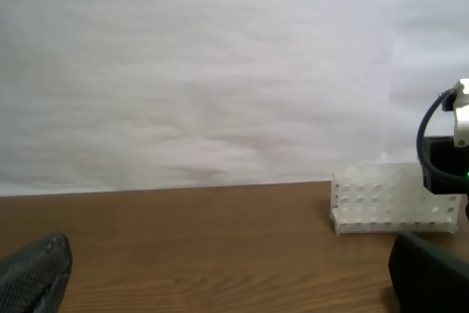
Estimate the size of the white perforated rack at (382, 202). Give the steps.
True size ~ 18.0 cm
Edge pixels: (331, 199), (459, 197)
Apparent size = sqrt((459 - 331)**2 + (199 - 197)**2) = 128 px
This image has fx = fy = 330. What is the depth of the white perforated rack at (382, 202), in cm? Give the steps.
Depth = focal length * true size / apparent size = 330 * 18.0 / 128 = 46.4 cm
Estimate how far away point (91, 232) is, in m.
0.556
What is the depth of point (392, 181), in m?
0.479
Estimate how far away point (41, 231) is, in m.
0.568
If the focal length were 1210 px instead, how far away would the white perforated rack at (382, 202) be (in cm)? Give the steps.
Depth = focal length * true size / apparent size = 1210 * 18.0 / 128 = 170.2 cm
